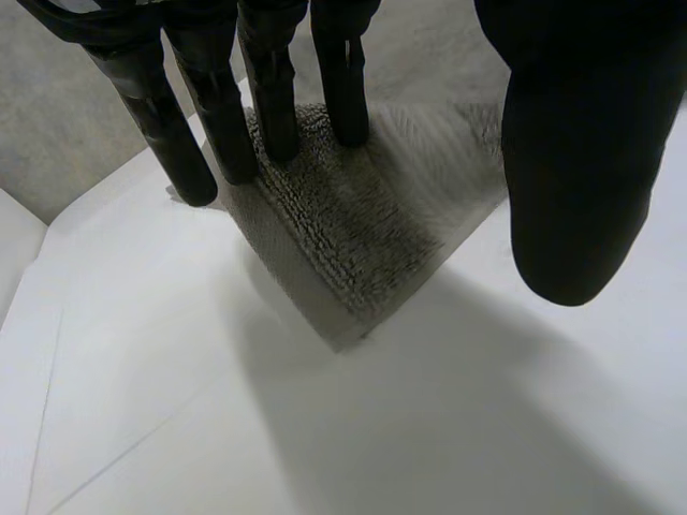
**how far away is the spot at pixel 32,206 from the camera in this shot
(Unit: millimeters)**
597 mm

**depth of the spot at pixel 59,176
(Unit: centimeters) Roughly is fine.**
60 cm

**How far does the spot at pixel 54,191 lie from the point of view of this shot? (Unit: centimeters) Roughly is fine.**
60 cm

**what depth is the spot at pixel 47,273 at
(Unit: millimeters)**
435 mm

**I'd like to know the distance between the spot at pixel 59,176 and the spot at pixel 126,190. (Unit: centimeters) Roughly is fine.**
16 cm

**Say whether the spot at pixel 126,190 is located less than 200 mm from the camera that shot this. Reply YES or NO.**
NO

